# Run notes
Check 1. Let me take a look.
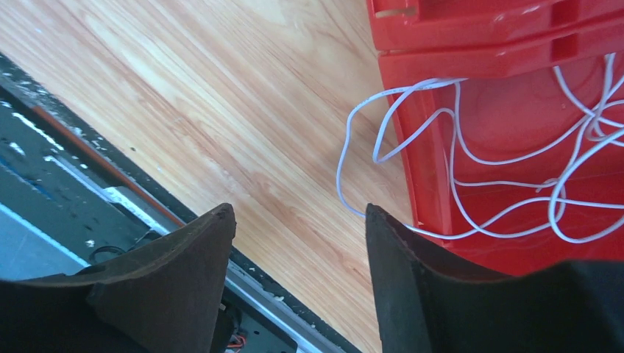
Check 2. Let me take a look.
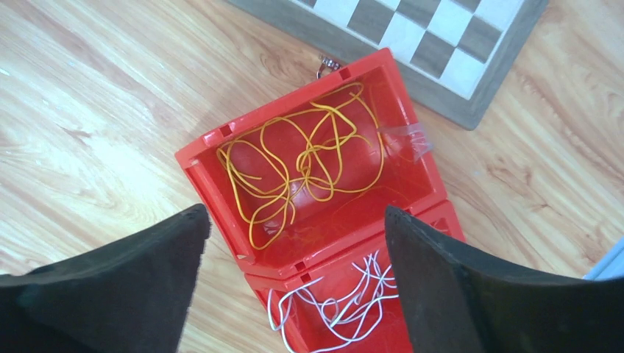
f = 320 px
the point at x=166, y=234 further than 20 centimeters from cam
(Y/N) N.
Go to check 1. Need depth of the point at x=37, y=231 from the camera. Around 31.9 centimeters.
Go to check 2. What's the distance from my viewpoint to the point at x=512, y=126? 31.2 centimeters, roughly.
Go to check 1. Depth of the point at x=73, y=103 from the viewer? I'd say 23.7 centimeters.
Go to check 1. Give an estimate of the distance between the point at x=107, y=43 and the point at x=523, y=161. It comes to 27.6 centimeters.
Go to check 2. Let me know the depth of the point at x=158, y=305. Depth: 9.7 centimeters.
